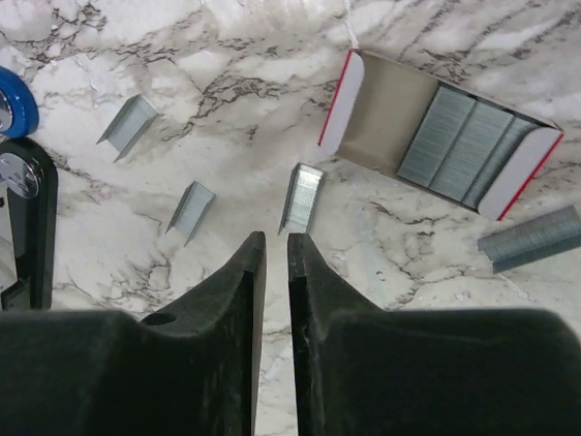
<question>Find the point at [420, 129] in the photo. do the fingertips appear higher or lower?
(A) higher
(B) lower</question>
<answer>B</answer>
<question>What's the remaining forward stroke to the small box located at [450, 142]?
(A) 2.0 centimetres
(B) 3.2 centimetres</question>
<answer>A</answer>
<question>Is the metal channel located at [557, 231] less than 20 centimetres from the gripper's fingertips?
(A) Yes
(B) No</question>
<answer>A</answer>
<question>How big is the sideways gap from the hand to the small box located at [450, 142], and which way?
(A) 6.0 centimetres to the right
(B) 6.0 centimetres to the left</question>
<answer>A</answer>
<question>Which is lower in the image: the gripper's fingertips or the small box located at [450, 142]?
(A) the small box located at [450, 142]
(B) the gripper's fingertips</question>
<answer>B</answer>
